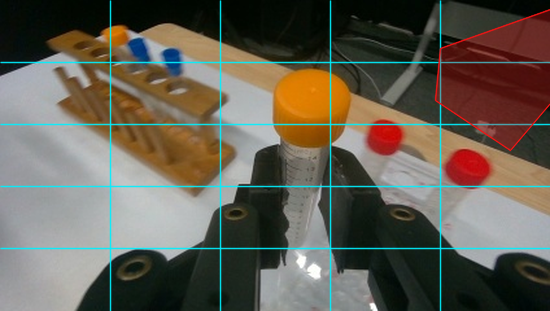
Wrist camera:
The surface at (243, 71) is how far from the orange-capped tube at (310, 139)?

about 0.434 metres

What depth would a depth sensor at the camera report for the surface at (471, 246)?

about 0.251 metres

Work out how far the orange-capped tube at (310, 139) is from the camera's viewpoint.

about 0.067 metres

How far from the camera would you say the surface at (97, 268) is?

about 0.235 metres

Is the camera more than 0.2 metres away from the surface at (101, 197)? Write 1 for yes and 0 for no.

1

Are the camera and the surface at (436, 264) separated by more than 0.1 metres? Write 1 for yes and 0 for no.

0

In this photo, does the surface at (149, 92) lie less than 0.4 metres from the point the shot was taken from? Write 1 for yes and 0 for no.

1

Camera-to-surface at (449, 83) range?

about 1.500 metres

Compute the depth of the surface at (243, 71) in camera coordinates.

about 0.474 metres

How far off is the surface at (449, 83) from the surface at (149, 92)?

about 1.661 metres

